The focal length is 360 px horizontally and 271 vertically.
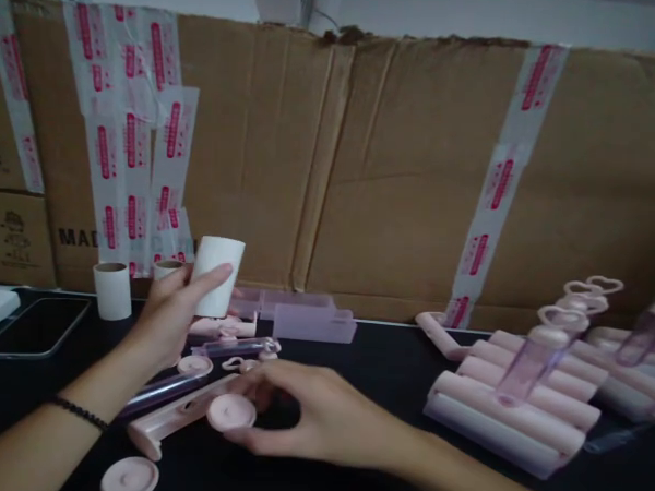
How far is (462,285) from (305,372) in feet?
1.345

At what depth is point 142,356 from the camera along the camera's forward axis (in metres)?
0.247

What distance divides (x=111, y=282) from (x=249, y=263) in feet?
0.653

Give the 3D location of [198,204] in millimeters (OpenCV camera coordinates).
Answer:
(-186, -77, 490)

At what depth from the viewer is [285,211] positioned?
514 mm

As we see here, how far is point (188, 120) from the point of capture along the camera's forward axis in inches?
17.36

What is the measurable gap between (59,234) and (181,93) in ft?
1.044

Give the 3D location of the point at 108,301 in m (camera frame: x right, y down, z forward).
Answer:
(-0.306, 0.103, 0.448)

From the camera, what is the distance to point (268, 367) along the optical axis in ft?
0.894

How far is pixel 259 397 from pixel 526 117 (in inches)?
20.97

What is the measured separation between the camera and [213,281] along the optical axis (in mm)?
300

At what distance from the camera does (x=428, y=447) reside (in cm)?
24.7

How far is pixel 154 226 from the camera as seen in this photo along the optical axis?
0.489m

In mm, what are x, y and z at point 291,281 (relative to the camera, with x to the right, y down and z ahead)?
(-60, 77, 558)

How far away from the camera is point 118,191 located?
465 mm

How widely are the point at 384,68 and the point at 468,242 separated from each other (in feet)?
1.068

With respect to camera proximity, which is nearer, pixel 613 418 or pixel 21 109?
pixel 21 109

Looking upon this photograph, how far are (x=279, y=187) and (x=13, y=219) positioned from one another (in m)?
0.390

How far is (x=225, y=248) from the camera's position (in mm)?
340
